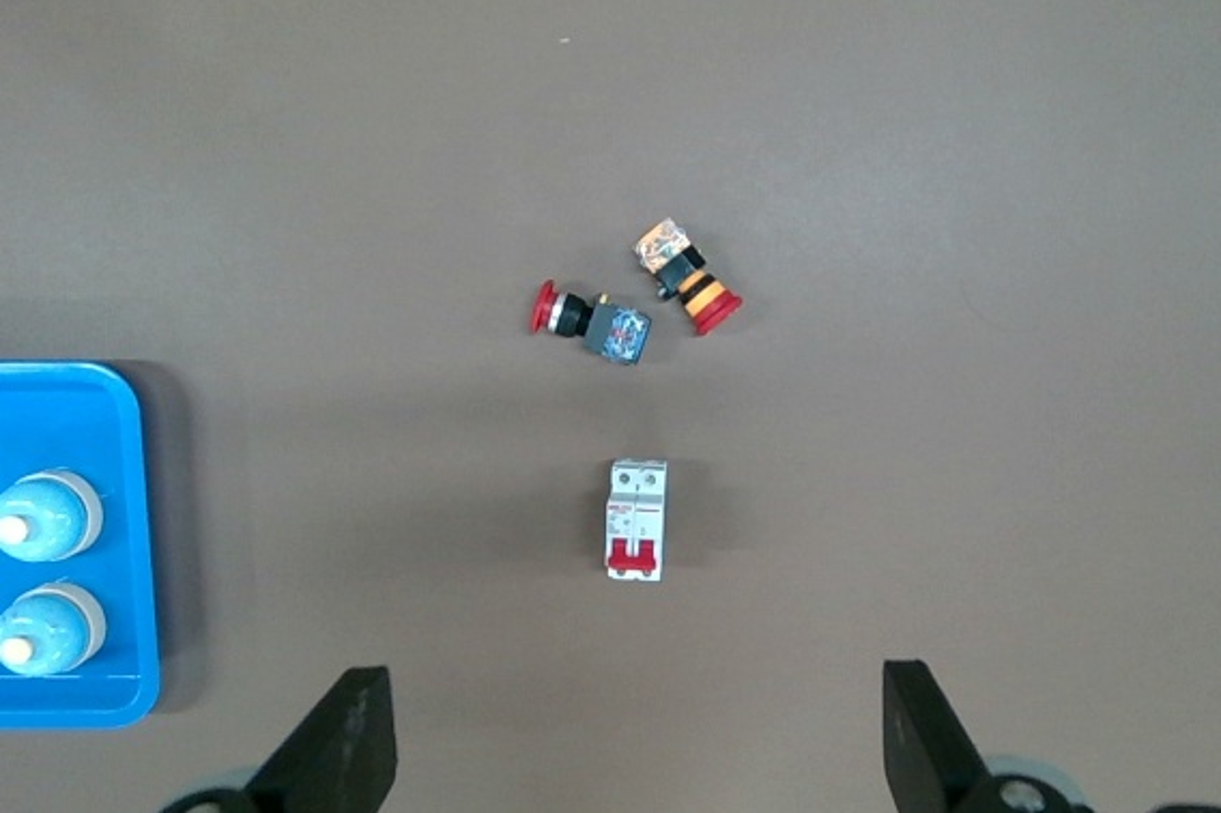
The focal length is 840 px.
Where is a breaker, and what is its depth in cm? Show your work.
Location: (633, 519)
Edge pixels: (635, 461), (635, 579)
Apparent span = 579 - 461 = 118 px
Actual span ~ 7.7 cm
Distance = focal length * actual span / apparent span = 840 * 7.7 / 118 = 54.8 cm
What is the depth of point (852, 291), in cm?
57.9
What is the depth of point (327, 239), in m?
0.58
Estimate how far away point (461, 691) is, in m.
0.61
